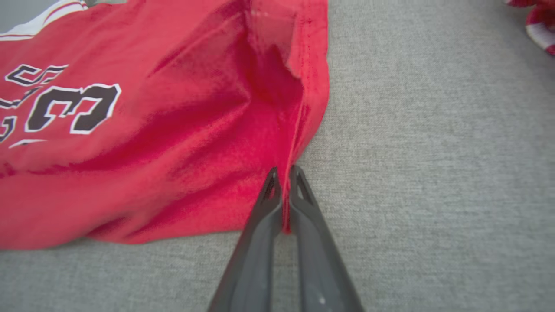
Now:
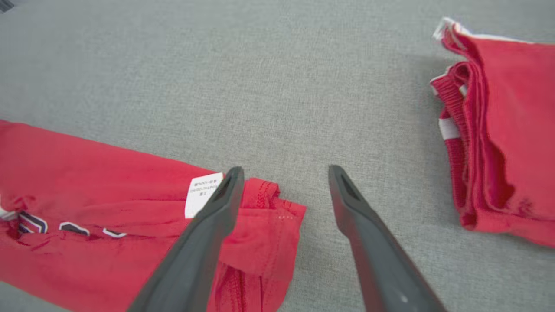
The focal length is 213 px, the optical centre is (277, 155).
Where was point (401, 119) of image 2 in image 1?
[478, 35]
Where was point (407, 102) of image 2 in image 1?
[475, 19]
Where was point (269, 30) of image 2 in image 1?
out of view
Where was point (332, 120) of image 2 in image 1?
[387, 49]
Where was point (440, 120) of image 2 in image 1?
[529, 27]
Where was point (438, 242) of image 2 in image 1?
out of view
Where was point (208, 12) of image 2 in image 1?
out of view
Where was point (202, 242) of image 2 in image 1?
on the gripper
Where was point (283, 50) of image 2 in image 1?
out of view
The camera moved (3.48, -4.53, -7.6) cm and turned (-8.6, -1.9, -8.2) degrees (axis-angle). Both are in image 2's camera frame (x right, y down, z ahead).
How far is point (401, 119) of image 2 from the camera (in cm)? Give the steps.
Match in image 1: (478, 35)
Lens distortion: too large to triangulate
Estimated depth ≈ 19.3 cm
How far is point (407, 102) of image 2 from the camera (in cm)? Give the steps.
Match in image 1: (475, 19)
Lens distortion: too large to triangulate
Estimated depth ≈ 19.9 cm
